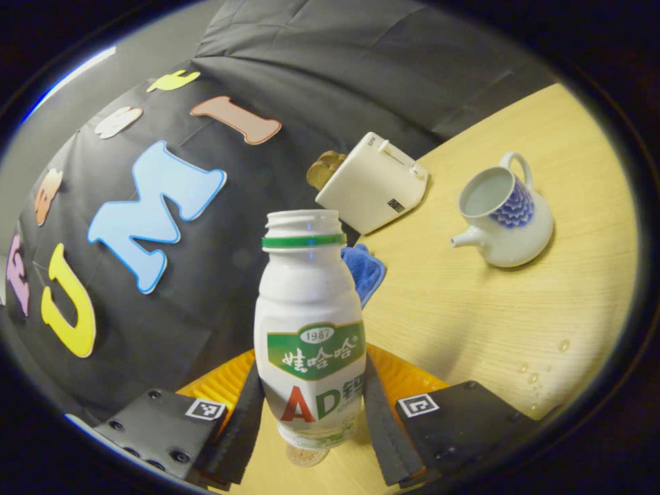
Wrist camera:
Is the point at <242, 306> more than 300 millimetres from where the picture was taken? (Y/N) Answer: Y.
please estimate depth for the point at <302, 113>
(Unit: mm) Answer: 620
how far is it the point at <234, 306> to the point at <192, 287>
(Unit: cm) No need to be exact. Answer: 12
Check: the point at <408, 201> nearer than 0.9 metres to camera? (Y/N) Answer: Y.
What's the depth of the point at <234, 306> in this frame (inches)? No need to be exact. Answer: 19
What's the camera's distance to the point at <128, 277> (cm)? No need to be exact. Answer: 37
